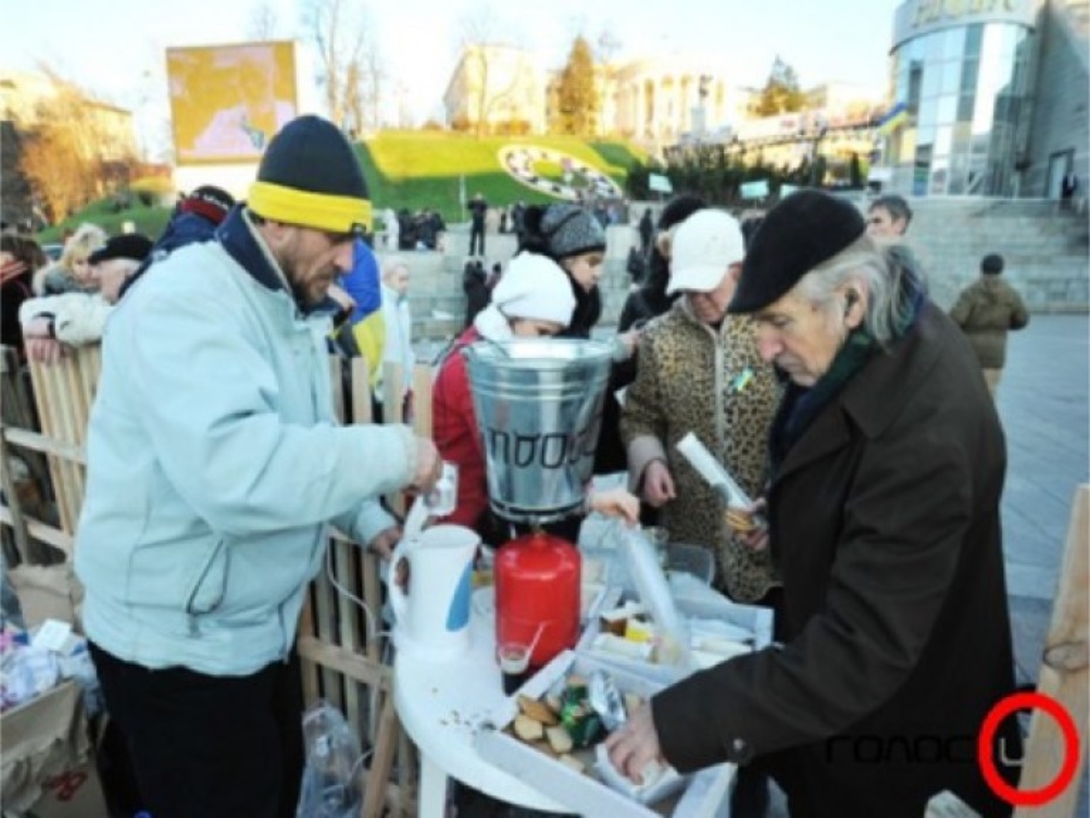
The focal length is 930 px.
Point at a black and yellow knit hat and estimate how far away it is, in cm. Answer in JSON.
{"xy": [311, 179], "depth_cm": 160.6}
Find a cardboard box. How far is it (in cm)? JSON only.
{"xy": [591, 784], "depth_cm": 136.3}
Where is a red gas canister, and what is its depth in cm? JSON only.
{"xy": [538, 594], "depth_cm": 165.0}
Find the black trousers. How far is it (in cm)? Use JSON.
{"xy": [210, 737], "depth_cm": 179.0}
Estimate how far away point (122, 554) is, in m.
1.658
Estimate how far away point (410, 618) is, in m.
1.778
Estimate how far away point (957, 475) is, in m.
1.288
